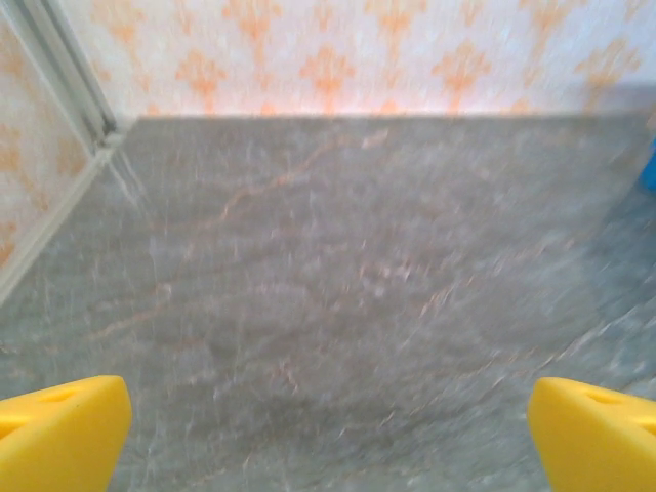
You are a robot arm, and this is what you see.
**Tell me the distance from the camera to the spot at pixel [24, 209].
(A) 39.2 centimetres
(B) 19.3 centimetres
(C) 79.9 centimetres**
(A) 39.2 centimetres

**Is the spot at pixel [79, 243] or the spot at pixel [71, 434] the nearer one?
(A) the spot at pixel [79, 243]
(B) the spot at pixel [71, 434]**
(B) the spot at pixel [71, 434]

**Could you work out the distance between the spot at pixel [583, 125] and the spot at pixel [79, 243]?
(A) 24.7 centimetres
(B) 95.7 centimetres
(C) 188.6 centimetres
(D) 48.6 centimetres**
(D) 48.6 centimetres

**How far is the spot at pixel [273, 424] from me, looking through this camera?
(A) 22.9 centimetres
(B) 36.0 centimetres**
(A) 22.9 centimetres

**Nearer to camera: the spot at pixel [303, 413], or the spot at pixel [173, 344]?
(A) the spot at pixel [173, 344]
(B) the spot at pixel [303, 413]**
(B) the spot at pixel [303, 413]

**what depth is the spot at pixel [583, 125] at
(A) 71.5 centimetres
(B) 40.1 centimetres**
(B) 40.1 centimetres

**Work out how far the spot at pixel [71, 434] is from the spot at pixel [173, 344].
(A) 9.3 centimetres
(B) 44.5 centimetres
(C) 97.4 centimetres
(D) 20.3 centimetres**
(D) 20.3 centimetres

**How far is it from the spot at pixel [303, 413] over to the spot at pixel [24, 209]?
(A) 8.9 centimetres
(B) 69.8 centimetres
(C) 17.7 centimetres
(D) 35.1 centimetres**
(D) 35.1 centimetres

